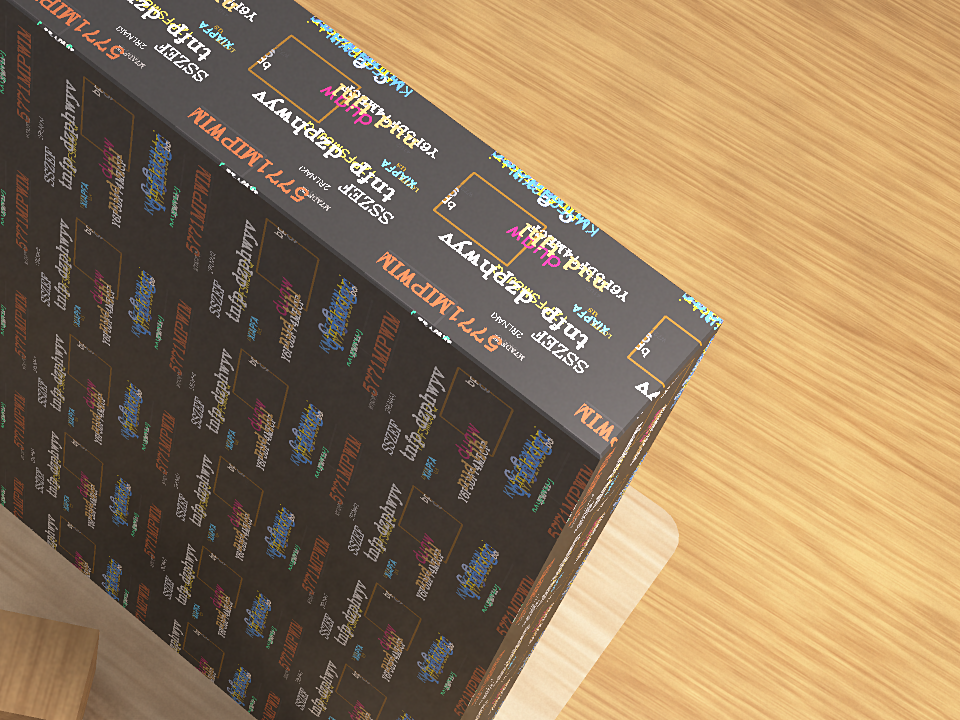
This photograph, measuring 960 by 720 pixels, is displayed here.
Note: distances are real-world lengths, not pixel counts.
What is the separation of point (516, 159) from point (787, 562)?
0.232 m

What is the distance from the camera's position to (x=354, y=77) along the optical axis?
52.2 cm

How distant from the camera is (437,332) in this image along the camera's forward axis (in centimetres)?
48.5

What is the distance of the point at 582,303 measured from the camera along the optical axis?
498 millimetres

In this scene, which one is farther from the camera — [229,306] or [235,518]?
[235,518]

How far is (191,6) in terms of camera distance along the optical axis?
52.4cm

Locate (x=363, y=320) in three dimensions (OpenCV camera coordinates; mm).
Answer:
(-31, -10, 502)

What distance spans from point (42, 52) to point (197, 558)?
0.217 m

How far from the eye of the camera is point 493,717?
2.417ft

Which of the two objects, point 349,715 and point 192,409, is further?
point 349,715

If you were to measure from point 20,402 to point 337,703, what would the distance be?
155mm

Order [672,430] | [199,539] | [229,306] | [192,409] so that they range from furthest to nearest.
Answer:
1. [672,430]
2. [199,539]
3. [192,409]
4. [229,306]

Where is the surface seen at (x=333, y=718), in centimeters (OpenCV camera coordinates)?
(-5.2, 12.8, 68.6)

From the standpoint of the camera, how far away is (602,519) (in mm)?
583

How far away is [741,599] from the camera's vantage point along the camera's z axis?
80.7 cm

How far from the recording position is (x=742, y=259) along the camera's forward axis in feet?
2.966

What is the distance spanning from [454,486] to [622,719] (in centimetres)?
27.0

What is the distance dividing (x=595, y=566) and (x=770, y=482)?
9.5 cm

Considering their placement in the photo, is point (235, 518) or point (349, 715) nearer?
point (235, 518)

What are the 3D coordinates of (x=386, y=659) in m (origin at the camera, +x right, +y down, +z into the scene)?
(-0.031, 0.098, 0.626)

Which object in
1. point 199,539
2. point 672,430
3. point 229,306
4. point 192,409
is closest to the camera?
point 229,306

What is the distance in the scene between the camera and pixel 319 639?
650mm

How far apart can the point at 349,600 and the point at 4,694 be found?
0.148 m
